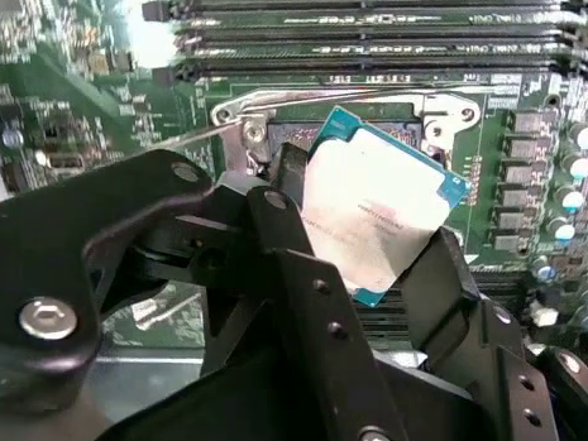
Q: At what distance from the camera does the cpu seen at [381, 212] appear?
A: About 149 millimetres
Q: Check if the spot at pixel [65, 72] is closer to camera than the spot at pixel [345, 123]. Write 1 for yes and 0 for no.
A: 0
Q: Depth to the spot at pixel [129, 353], please.
A: About 259 millimetres
Q: Let me know the depth of the spot at pixel [307, 326].
A: About 78 millimetres
Q: How far apart are the spot at pixel [307, 326] and the cpu seen at [381, 212] in real space, point to point?
A: About 78 millimetres
Q: How far does the camera sit from the spot at pixel [379, 314]?
A: About 235 millimetres
Q: The spot at pixel [574, 291] is how far from the camera?
A: About 223 millimetres
